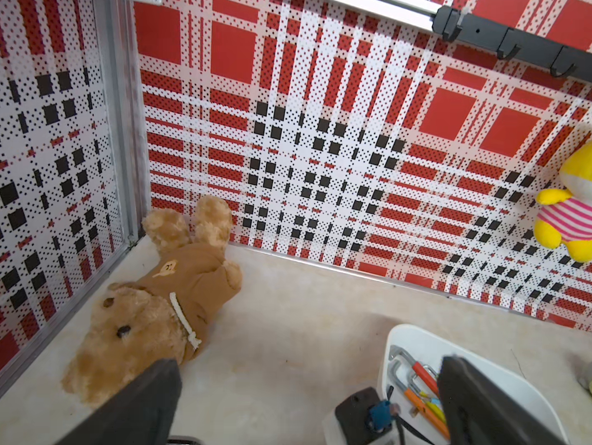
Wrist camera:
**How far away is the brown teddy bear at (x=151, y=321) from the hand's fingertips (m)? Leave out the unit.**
0.298

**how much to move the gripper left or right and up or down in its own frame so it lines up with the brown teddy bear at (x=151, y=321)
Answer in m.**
left by 0.179 / down by 0.163

